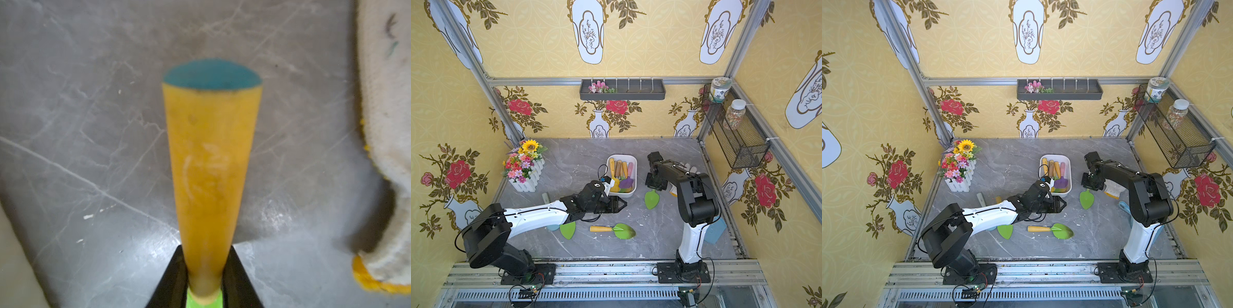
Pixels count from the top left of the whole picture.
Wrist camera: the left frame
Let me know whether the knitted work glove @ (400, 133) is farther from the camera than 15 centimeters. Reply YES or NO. NO
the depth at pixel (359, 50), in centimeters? about 7.9 centimeters
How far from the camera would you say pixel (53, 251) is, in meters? about 0.108 meters
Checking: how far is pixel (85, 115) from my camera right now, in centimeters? about 9.0 centimeters
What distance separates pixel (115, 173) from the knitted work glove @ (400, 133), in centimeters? about 13.9 centimeters
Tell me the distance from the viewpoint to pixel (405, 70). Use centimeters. about 7.6 centimeters
